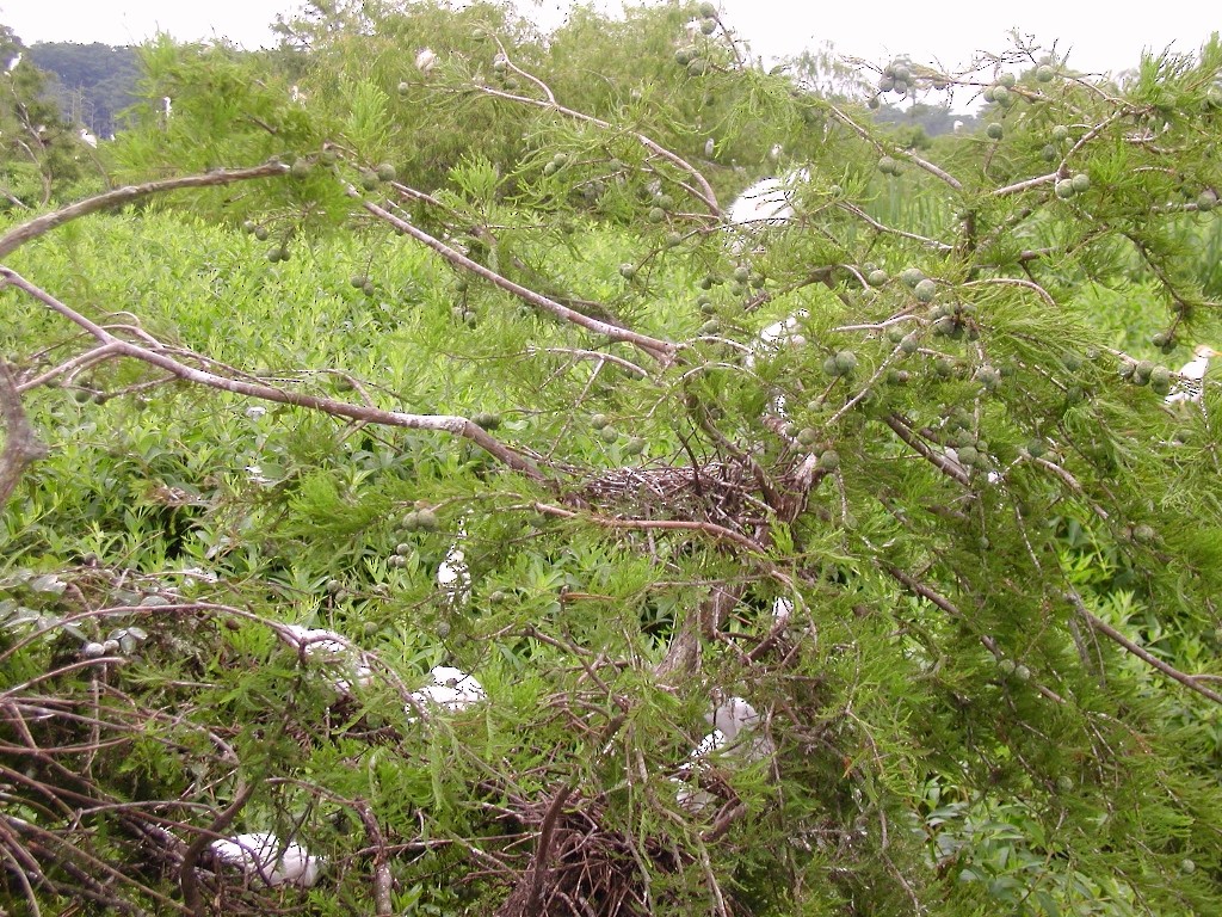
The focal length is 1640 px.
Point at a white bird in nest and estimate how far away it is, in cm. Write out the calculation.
Pixel: (720, 742)
Endpoints: (679, 804), (753, 707)
Apparent size = √((753 − 679)² + (804 − 707)²) = 122 px
Physical size ≈ 17.7 cm
Depth = focal length × physical size ÷ apparent size = 1640 × 17.7 ÷ 122 = 237.9 cm
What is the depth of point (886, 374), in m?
1.970
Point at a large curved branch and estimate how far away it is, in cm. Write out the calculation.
Pixel: (526, 294)
Endpoints: (365, 208), (671, 359)
Apparent size = √((671 − 365)² + (359 − 208)²) = 341 px
Physical size ≈ 54.3 cm
Depth = focal length × physical size ÷ apparent size = 1640 × 54.3 ÷ 341 = 261.1 cm
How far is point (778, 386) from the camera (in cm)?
211.4
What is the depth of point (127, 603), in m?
2.492
